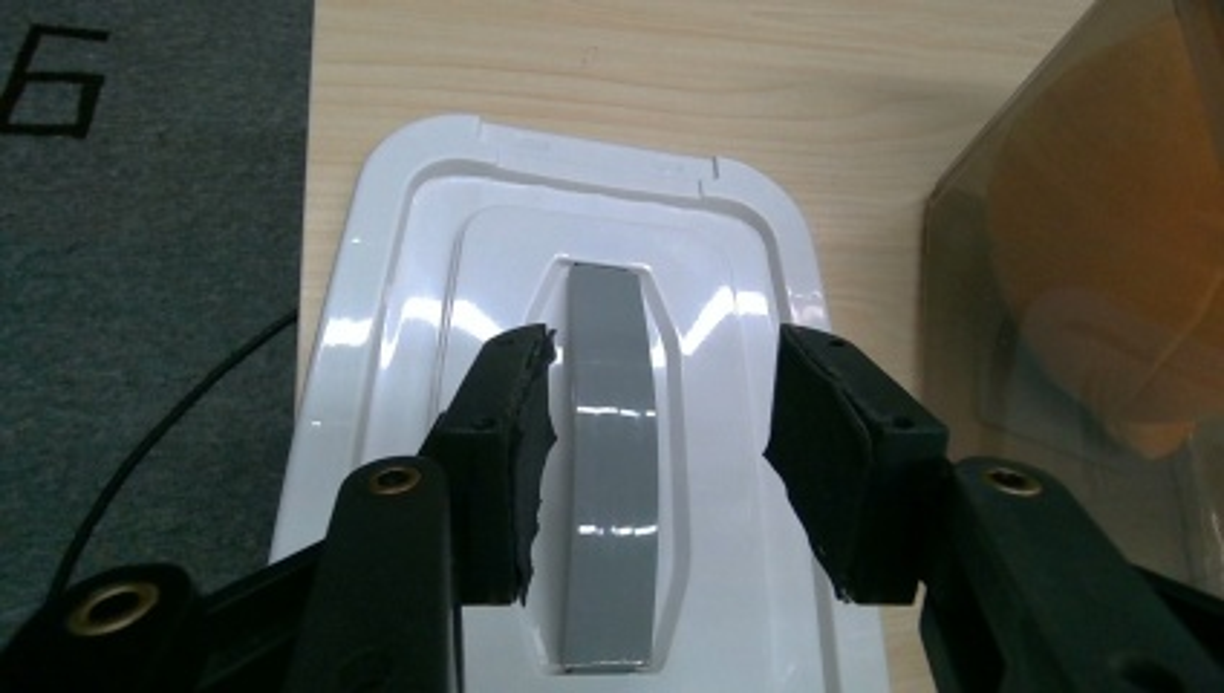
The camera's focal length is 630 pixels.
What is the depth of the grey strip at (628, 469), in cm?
17.9
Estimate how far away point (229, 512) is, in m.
0.697
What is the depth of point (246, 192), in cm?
85.4
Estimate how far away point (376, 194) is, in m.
0.212
